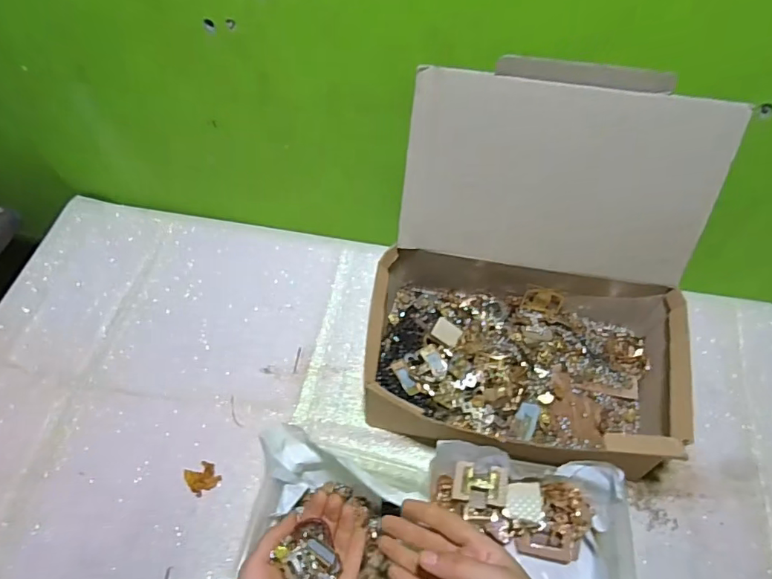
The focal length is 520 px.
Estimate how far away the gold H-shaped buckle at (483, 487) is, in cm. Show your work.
Endpoints: (452, 484), (508, 484)
Physical size ≈ 5.6 cm
Size in the image = 508 - 452 = 56 px
Distance from the camera = focal length · physical size / size in the image = 520 · 5.6 / 56 = 52.0 cm
